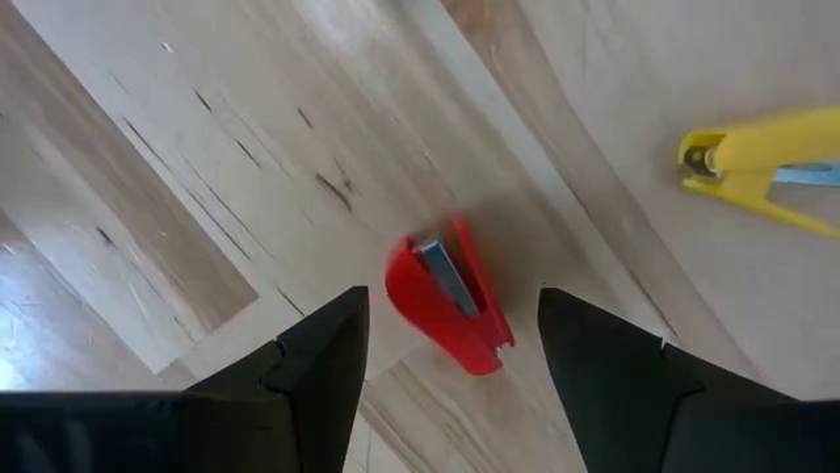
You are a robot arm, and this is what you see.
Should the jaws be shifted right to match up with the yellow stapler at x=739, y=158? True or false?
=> true
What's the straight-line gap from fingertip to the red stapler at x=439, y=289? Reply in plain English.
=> Around 0.9 centimetres to the red stapler at x=439, y=289.
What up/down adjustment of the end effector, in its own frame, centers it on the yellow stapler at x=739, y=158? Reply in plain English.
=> 4.0 centimetres up.
